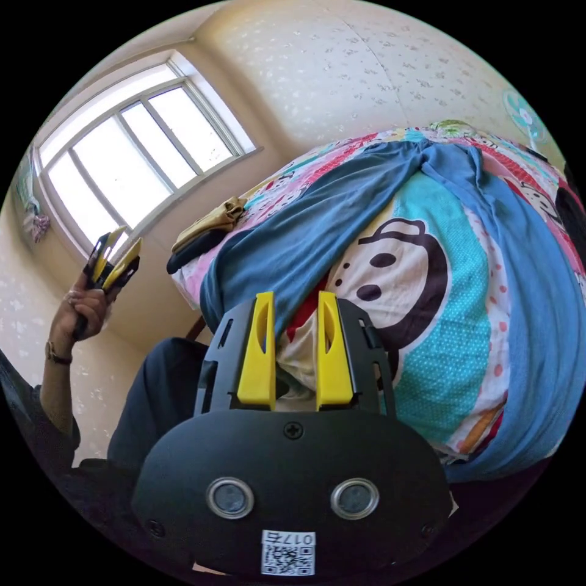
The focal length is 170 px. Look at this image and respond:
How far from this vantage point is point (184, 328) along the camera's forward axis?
4.595ft

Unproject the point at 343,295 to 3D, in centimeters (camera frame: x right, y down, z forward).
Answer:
(5.0, -0.5, 16.8)

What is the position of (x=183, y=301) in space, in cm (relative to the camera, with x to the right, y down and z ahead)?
(-98.7, 1.7, 135.1)

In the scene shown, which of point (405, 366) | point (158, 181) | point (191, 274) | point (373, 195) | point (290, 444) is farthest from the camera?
point (158, 181)

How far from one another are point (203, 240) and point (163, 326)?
1242mm

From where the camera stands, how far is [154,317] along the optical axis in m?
1.214

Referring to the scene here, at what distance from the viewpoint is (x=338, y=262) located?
19.4 centimetres

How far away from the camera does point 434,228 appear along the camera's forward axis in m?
0.155

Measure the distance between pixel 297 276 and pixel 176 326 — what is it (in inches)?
63.23

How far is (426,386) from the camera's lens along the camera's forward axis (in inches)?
3.68

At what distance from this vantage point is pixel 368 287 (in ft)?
0.520

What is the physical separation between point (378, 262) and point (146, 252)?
163.2 cm

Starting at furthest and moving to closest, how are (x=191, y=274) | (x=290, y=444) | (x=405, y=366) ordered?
(x=191, y=274), (x=405, y=366), (x=290, y=444)

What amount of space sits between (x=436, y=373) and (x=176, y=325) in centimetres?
173.5

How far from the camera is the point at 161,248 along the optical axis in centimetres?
114.8

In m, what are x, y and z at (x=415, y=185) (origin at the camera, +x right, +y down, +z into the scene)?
(0.238, -0.222, 0.236)

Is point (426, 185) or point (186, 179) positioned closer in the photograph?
point (426, 185)

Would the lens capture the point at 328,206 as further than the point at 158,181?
No

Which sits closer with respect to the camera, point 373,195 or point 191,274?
point 373,195

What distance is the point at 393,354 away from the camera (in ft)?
0.382

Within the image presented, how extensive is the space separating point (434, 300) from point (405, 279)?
3.5cm

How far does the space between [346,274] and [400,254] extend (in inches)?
2.51

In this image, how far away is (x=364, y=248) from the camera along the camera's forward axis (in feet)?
0.616
